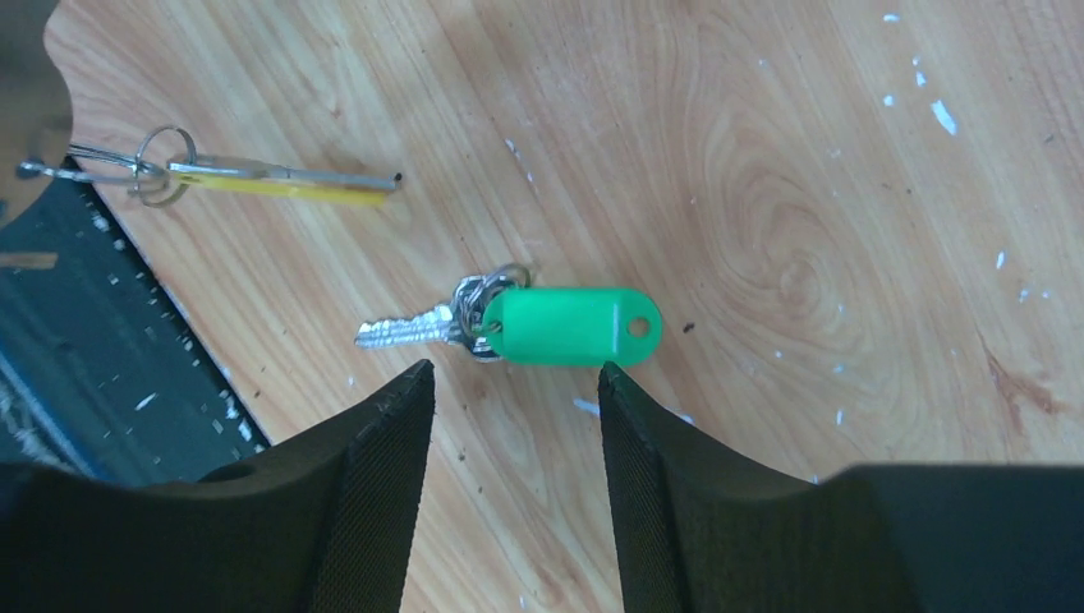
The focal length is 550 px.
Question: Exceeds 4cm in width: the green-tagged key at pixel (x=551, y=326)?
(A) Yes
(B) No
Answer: (B) No

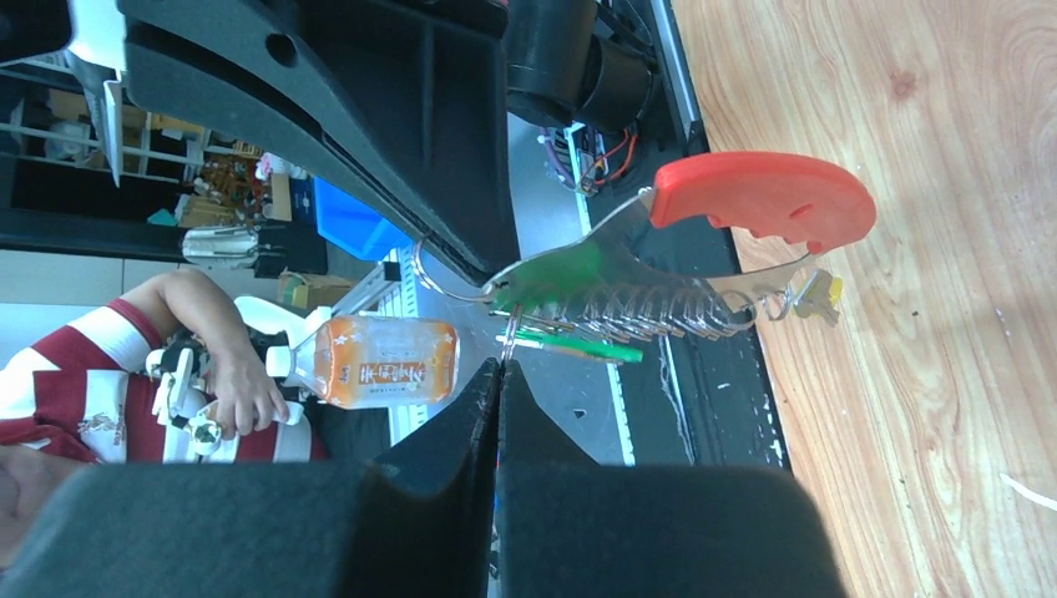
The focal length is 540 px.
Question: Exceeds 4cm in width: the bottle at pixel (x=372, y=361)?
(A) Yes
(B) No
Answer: (A) Yes

